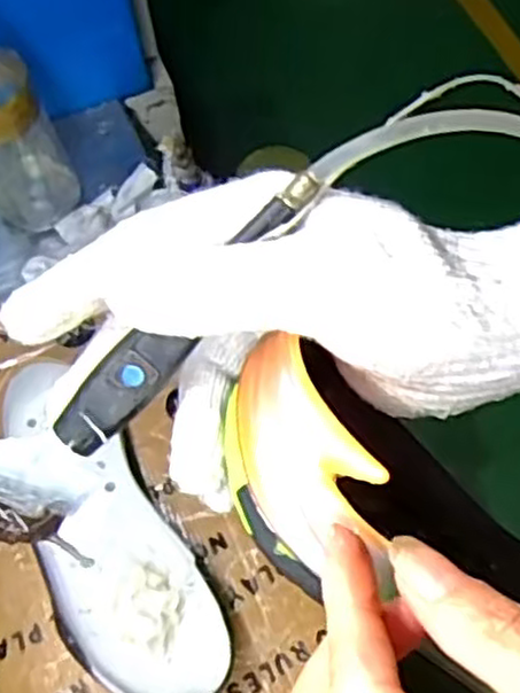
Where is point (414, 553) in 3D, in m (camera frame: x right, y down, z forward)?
(0.038, 0.050, 0.197)

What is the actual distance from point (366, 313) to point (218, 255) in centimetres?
4.6

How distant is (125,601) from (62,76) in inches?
18.70

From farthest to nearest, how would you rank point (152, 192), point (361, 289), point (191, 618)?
point (152, 192)
point (191, 618)
point (361, 289)

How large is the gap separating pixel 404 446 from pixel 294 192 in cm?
10.1

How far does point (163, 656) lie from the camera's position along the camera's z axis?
514 millimetres

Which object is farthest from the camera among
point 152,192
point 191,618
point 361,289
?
point 152,192

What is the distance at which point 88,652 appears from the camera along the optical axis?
52.3 cm

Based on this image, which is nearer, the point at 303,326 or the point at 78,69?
the point at 303,326

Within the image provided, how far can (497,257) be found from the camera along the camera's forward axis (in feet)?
0.825

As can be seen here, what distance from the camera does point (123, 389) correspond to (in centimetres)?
25.5

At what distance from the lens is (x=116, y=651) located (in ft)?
1.711

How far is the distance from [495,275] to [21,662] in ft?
1.454

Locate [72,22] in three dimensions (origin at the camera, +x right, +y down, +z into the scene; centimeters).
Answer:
(-16.0, -27.8, 71.8)

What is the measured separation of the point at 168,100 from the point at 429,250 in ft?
2.078

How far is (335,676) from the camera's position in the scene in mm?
182

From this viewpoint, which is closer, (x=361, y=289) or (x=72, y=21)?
(x=361, y=289)

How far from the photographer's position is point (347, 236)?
0.237 meters

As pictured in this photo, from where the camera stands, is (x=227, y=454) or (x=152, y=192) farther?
(x=152, y=192)

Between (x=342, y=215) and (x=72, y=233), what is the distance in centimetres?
47.7

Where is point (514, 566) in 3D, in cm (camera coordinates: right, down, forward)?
(8.5, 7.4, 27.1)

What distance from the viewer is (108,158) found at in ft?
2.467

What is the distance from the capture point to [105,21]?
724mm
